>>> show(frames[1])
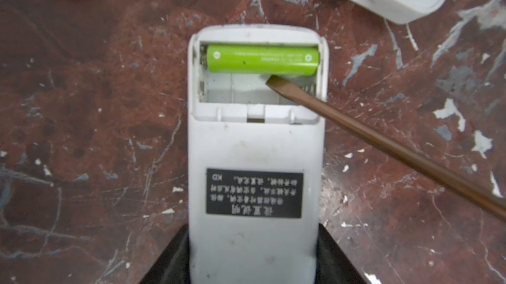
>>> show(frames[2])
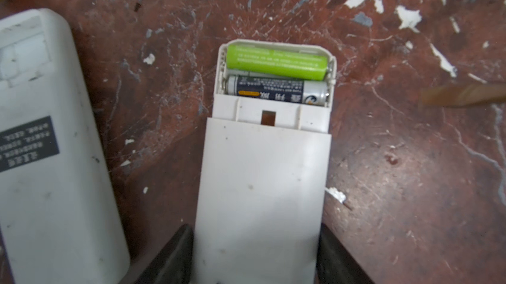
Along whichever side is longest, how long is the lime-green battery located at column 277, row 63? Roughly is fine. about 4cm
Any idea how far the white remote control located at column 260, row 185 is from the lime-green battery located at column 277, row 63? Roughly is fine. about 5cm
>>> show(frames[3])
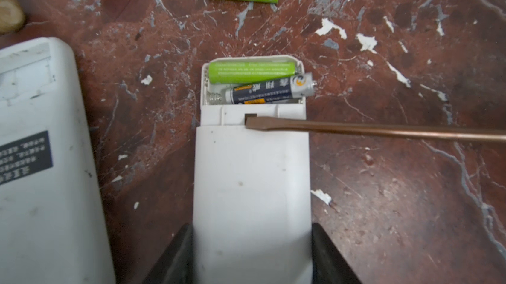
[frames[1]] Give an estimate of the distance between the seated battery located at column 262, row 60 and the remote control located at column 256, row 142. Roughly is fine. about 3cm
